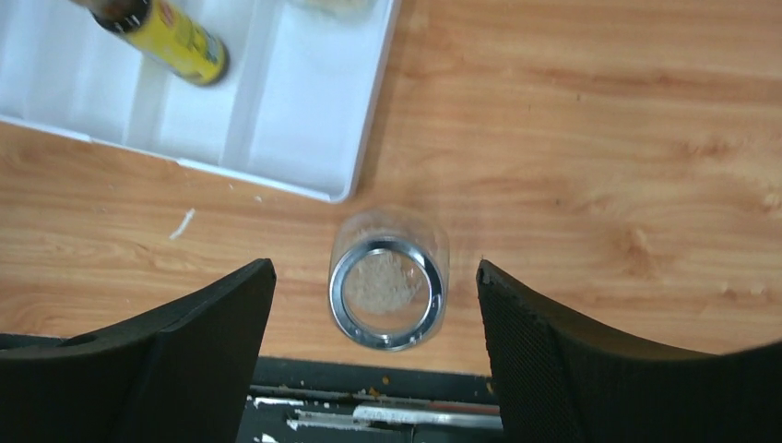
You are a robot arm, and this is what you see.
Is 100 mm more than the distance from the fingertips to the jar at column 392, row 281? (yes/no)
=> no
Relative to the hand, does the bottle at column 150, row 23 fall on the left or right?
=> Hmm, left.
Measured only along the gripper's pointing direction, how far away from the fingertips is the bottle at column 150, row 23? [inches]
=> 6.4 in along the approach axis.
